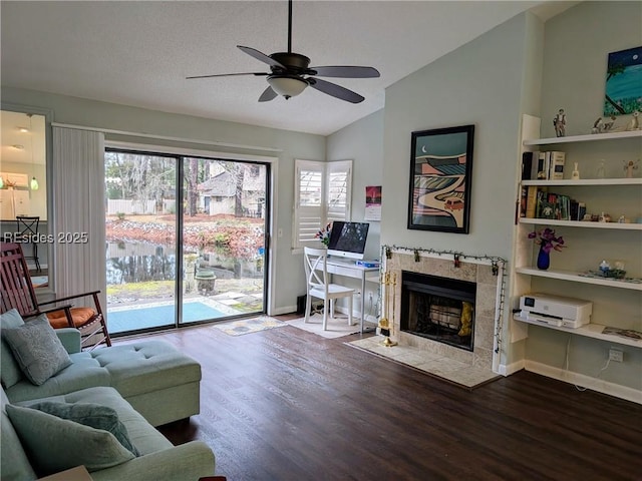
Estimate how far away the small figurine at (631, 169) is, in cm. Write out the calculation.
Opposite edges: (631, 159), (631, 178)
Physical size: about 14.3 cm
Apparent size = 178 - 159 = 19 px
Focal length: about 450 px
Depth = focal length * physical size / apparent size = 450 * 14.3 / 19 = 338.7 cm
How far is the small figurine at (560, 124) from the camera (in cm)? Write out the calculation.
Opposite edges: (559, 108), (561, 137)
Physical size: about 24.8 cm
Apparent size = sqrt((561 - 559)^2 + (137 - 108)^2) = 29 px
Depth = focal length * physical size / apparent size = 450 * 24.8 / 29 = 384.8 cm
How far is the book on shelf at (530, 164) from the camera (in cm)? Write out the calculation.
Opposite edges: (530, 151), (529, 180)
Physical size: about 25.5 cm
Apparent size = sqrt((530 - 529)^2 + (180 - 151)^2) = 29 px
Depth = focal length * physical size / apparent size = 450 * 25.5 / 29 = 395.7 cm
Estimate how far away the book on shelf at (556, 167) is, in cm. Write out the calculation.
Opposite edges: (556, 151), (556, 179)
Physical size: about 25.0 cm
Apparent size = 179 - 151 = 28 px
Depth = focal length * physical size / apparent size = 450 * 25.0 / 28 = 401.8 cm
